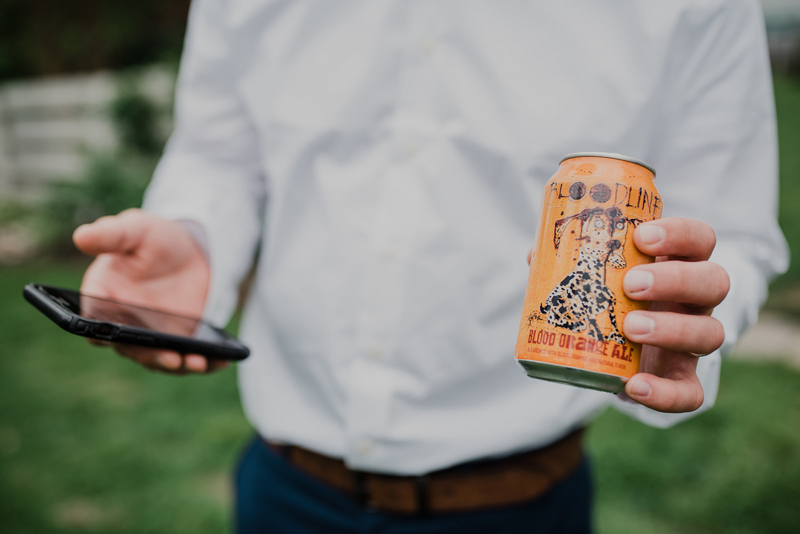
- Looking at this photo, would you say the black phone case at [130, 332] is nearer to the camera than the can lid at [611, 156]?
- No
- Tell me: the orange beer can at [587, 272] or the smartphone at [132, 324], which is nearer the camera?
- The orange beer can
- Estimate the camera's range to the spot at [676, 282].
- Around 41.4 centimeters
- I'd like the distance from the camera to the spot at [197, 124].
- Around 67.5 centimeters
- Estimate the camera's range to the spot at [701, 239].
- Around 42.1 centimeters
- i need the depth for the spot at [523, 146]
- Around 55.3 centimeters
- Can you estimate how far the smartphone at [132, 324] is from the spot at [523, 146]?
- Around 29.2 centimeters
